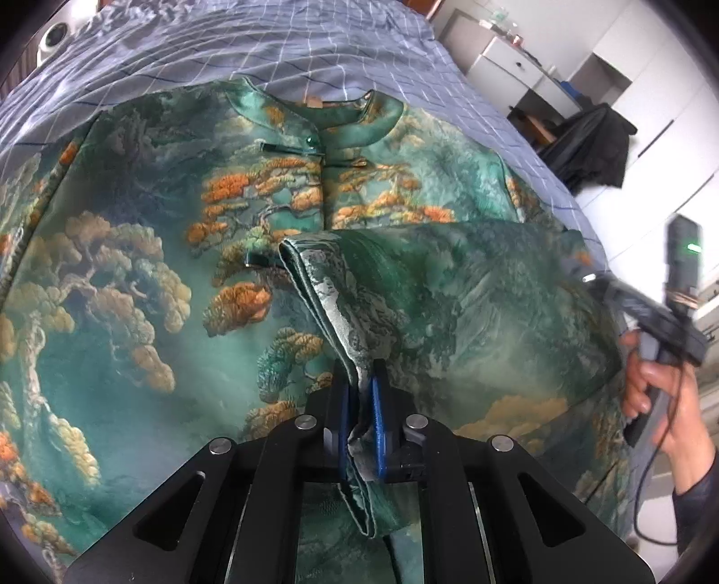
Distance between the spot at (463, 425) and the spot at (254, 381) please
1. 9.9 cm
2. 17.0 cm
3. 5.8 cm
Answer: 1
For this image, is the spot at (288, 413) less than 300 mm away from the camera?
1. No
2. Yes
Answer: 2
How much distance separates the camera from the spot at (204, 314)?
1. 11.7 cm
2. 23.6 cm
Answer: 1
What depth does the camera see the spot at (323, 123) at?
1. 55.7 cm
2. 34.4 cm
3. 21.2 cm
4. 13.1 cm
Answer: 3
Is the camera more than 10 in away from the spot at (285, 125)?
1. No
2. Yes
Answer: 1
